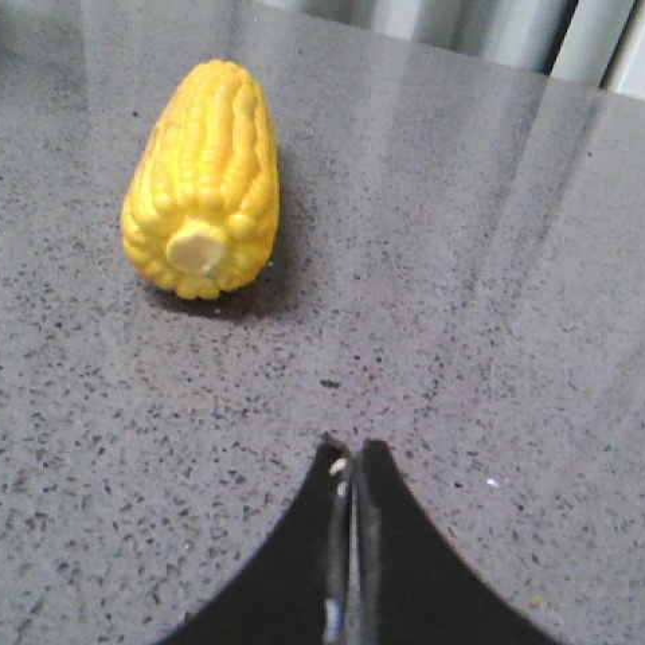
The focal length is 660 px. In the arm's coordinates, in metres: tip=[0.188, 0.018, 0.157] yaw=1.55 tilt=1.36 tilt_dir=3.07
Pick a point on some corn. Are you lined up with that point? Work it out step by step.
Corn: pixel (202, 204)
Going straight down, the gripper lands at: (322, 631)
Offset right in the image ≈ -0.045 m
Offset up in the image ≈ 0.104 m
Image right, in the arm's axes = (cos(yaw), sin(yaw)) = (cos(1.55), sin(1.55)) = (0.021, 1.000)
Image up, in the arm's axes = (-sin(yaw), cos(yaw)) = (-1.000, 0.021)
Move = offset right · image right + offset up · image up = -0.045 · (0.021, 1.000) + 0.104 · (-1.000, 0.021) = (-0.105, -0.043) m
Goal = tip + move = (0.188, 0.018) + (-0.105, -0.043) = (0.083, -0.025) m
Distance to move = √((-0.105)² + (-0.043)²) = 0.113 m
Lined up (within 0.02 m)? 0.113 ≥ 0.02, so no
